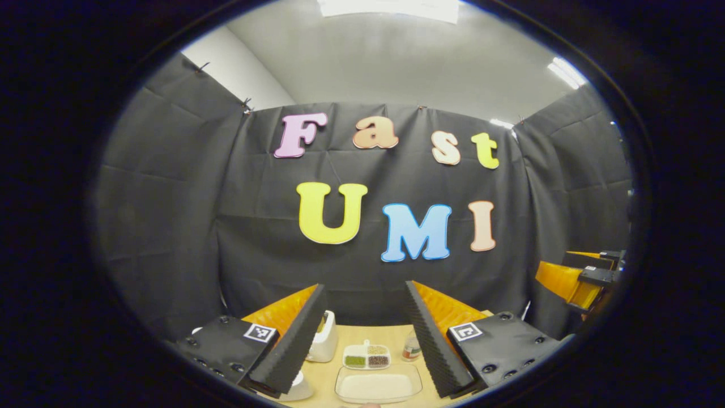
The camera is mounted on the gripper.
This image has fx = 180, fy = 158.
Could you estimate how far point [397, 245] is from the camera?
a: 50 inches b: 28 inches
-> b
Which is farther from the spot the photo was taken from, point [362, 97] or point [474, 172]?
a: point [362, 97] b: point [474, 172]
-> a
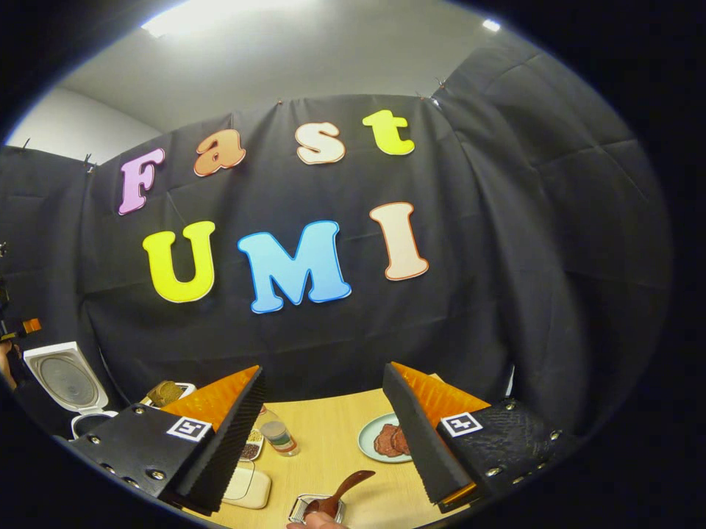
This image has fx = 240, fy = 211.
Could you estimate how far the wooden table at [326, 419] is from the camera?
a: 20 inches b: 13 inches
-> a
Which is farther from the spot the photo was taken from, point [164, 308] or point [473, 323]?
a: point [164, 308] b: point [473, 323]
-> b
